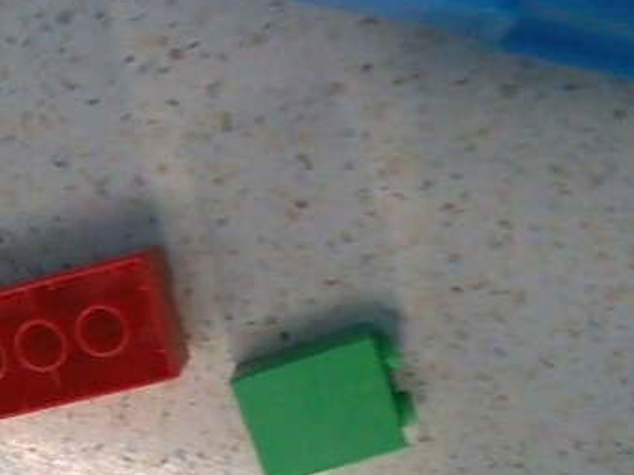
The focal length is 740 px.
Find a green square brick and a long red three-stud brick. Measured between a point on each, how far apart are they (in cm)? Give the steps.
Green square brick: pixel (320, 404), depth ≈ 18.6 cm
Long red three-stud brick: pixel (45, 339), depth ≈ 18.0 cm
Difference across the image ≈ 7.0 cm
Depth difference = 18.6 - 18.0 = 0.6 cm
Total distance = √(difference across the image² + depth difference²) = √(7.0² + 0.6²) = 7.0 cm
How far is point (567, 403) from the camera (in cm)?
19.8
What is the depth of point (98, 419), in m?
0.207
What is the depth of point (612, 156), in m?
0.182
